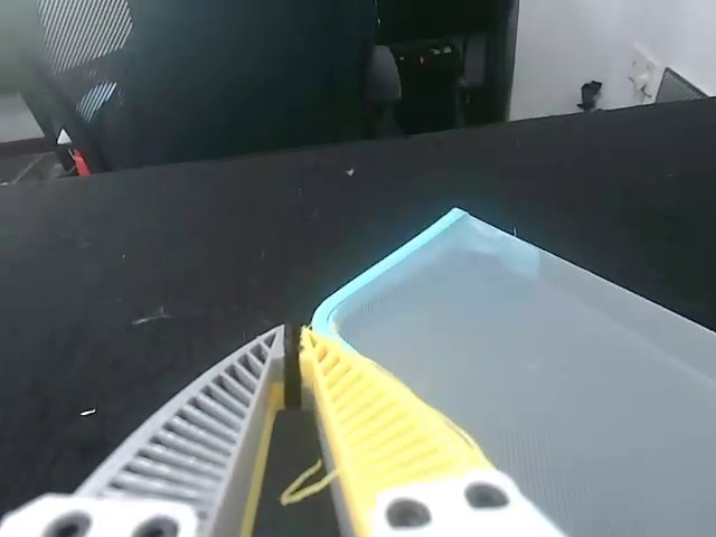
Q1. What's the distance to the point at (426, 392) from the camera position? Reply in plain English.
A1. The range from the camera to the point at (426, 392) is 30.0 cm.

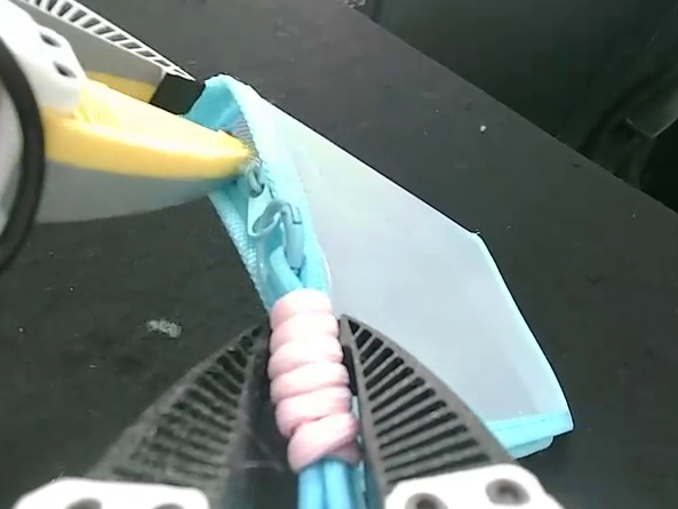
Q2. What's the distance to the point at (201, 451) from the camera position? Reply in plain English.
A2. The range from the camera to the point at (201, 451) is 9.2 cm.

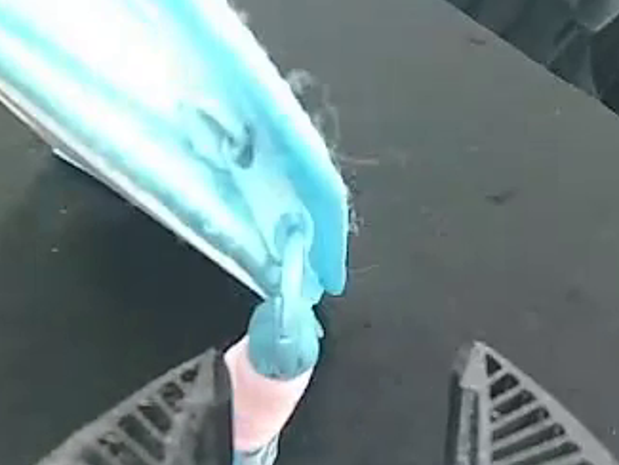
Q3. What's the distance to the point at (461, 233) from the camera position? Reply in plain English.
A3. The range from the camera to the point at (461, 233) is 33.6 cm.

